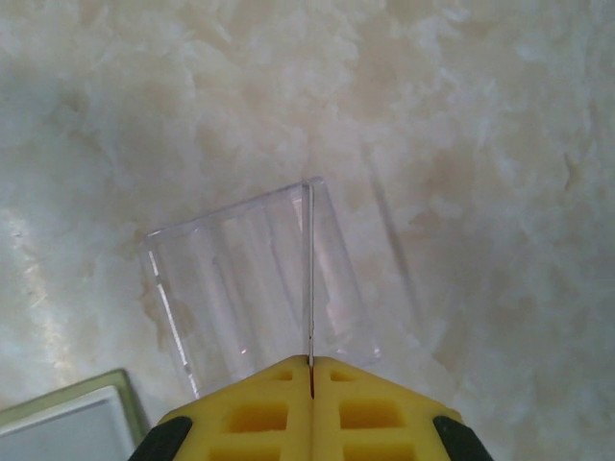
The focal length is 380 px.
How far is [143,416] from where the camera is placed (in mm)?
240

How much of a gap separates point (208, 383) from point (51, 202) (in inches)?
6.04

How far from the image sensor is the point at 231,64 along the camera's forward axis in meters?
0.26

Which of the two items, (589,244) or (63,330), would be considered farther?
(589,244)

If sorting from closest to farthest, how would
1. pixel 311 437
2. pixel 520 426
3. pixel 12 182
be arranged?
pixel 311 437, pixel 12 182, pixel 520 426

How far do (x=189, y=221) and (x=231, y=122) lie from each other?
0.236 ft

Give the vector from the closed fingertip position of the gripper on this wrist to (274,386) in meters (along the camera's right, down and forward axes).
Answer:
(-0.007, -0.005, -0.019)

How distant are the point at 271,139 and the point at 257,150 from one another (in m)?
0.01

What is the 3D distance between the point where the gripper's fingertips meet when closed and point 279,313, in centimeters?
16.2

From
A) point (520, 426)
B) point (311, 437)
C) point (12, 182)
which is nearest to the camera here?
point (311, 437)

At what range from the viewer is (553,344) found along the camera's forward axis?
27.8 cm

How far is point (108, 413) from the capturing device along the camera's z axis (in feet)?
0.78

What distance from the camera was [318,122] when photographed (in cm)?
26.2

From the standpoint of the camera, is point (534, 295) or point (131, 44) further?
point (534, 295)

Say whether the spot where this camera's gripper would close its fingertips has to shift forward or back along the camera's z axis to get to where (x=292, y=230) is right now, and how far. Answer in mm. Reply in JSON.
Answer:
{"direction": "forward", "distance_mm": 163}

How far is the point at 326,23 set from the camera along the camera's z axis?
265mm

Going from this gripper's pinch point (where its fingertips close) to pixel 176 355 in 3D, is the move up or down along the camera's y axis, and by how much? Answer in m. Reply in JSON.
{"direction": "down", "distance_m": 0.043}

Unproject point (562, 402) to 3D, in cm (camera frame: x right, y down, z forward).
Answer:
(18.9, 12.5, 27.7)

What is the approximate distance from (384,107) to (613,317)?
0.24 meters

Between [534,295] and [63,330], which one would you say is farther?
[534,295]

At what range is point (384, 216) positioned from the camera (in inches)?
10.45

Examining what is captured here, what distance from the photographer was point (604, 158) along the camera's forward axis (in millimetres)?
290

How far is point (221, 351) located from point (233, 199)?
0.331 ft

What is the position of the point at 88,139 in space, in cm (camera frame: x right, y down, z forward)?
(-14.1, -6.1, 24.2)

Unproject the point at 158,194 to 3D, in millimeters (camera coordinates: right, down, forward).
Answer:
(-98, -26, 246)

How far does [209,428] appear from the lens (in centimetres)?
6.0

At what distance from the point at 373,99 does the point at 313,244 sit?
0.366ft
